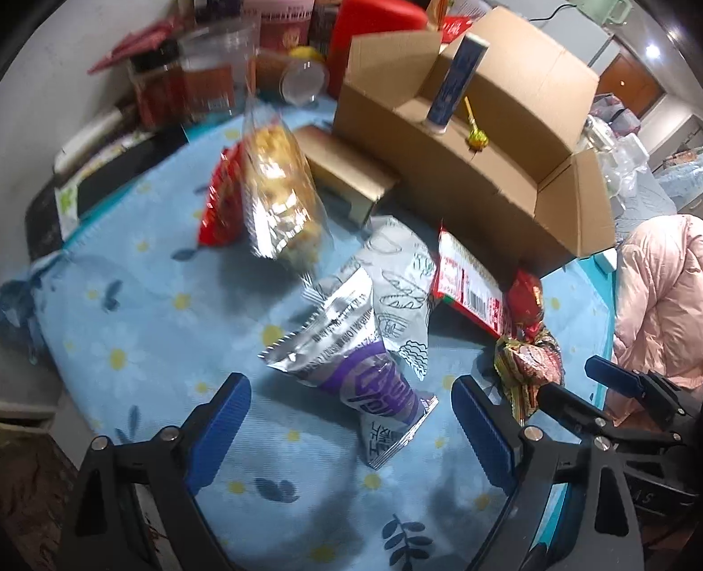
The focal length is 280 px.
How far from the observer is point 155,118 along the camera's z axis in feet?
0.70

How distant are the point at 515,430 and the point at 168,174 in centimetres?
30.1

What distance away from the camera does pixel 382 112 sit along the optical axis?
173 millimetres

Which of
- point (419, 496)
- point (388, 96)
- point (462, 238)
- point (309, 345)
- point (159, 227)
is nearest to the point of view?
point (309, 345)

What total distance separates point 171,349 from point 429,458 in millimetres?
199

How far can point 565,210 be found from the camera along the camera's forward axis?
0.734ft

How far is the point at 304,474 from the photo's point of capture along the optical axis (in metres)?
0.14

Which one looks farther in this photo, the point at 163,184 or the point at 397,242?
the point at 163,184

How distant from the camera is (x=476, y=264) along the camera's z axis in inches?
8.04

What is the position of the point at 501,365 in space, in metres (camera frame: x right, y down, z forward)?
(0.121, 0.063, 0.191)

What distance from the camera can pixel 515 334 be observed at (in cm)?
21.5

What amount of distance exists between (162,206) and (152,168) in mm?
59

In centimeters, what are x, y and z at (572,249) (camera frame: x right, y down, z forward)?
(18.8, -3.4, 17.6)

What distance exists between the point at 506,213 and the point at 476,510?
23.9cm

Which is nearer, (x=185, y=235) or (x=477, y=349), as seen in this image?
(x=185, y=235)

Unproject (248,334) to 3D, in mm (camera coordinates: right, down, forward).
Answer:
(-69, 32, 174)

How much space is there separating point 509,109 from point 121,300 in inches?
19.11

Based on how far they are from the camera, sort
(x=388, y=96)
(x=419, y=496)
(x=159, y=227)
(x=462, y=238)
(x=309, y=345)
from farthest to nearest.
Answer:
1. (x=388, y=96)
2. (x=462, y=238)
3. (x=159, y=227)
4. (x=419, y=496)
5. (x=309, y=345)

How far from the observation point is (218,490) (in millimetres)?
125

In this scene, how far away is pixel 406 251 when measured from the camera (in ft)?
0.56

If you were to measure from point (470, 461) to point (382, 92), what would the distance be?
0.36 meters

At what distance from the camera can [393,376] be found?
131 mm
